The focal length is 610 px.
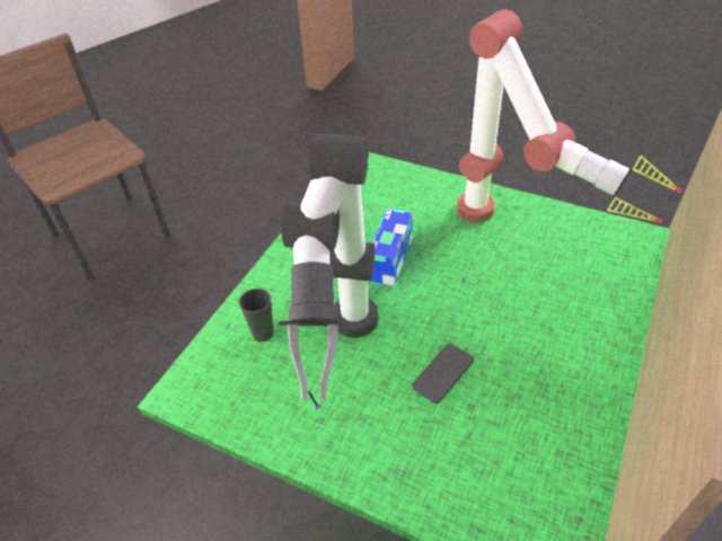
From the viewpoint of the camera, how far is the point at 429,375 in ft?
4.12

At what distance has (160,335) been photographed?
2459 millimetres

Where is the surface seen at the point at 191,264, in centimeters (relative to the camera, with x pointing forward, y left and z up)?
(273.2, 75.7, 2.8)

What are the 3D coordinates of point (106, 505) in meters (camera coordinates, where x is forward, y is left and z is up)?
(1.981, 0.823, -0.761)

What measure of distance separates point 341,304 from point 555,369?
0.47m

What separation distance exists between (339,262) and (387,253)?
0.717ft

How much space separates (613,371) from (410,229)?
0.56 meters

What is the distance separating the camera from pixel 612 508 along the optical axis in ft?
3.48

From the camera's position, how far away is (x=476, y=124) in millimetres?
1407

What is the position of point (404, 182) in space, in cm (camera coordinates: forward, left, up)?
(171.3, -12.1, 24.8)

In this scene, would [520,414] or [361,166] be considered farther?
[520,414]

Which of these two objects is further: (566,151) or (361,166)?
(566,151)

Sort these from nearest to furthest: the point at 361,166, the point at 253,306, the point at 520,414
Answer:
the point at 361,166
the point at 520,414
the point at 253,306

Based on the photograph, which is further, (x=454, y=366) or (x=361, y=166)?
(x=454, y=366)

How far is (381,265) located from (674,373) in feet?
2.19

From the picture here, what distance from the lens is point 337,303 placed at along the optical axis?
1366mm

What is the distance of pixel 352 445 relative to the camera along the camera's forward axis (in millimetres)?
1165

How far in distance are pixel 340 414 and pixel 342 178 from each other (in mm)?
486

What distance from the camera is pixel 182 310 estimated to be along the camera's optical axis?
8.351 feet

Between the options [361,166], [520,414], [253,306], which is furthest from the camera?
[253,306]

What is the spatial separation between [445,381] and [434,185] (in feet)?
2.12

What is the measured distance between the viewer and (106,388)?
2293 millimetres

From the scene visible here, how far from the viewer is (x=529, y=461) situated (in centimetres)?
113.0
